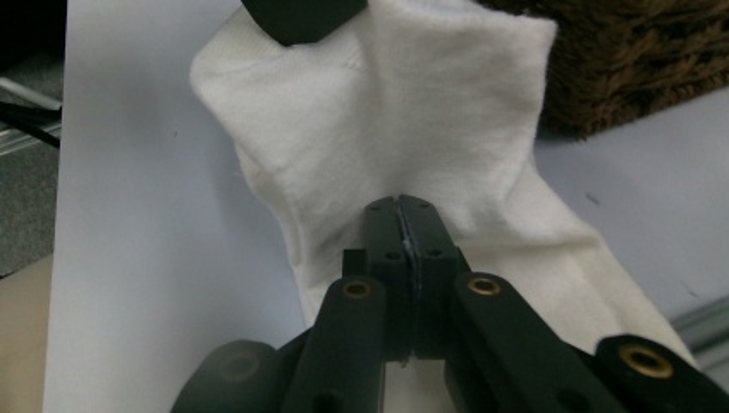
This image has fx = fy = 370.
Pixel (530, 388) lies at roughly 4.5 centimeters from the camera.
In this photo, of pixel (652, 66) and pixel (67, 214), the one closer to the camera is pixel (652, 66).
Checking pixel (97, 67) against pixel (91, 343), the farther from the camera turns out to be pixel (97, 67).
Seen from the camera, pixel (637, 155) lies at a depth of 12.5 centimeters.
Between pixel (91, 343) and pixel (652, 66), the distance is 18.5 centimeters.
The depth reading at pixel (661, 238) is 11.0 centimeters.
